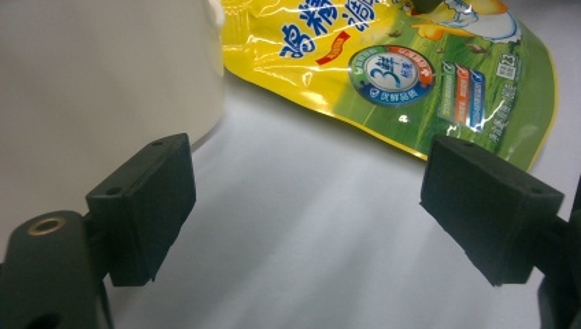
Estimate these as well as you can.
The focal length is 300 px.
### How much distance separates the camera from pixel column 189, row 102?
11.0 centimeters

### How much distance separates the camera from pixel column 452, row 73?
15.0 centimeters

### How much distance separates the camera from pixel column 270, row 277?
11.2 centimeters

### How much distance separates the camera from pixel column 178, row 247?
11.5 centimeters

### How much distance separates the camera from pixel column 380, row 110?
14.3 centimeters

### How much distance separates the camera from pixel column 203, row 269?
11.2 centimeters

